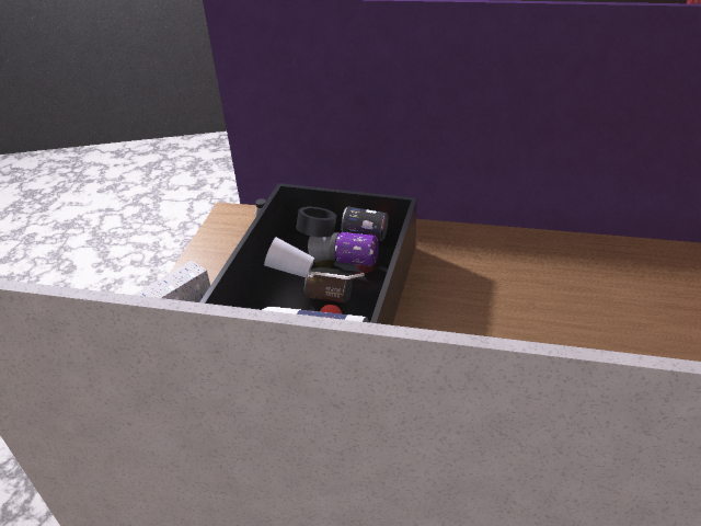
| point-to-point distance the jar seen at x=354, y=249–the cup seen at x=288, y=259 | 0.16 metres. |
| the can seen at x=328, y=288 / the spot at x=358, y=275 distance | 0.10 metres. |
| estimated depth of the jar seen at x=354, y=249 | 1.51 metres. |
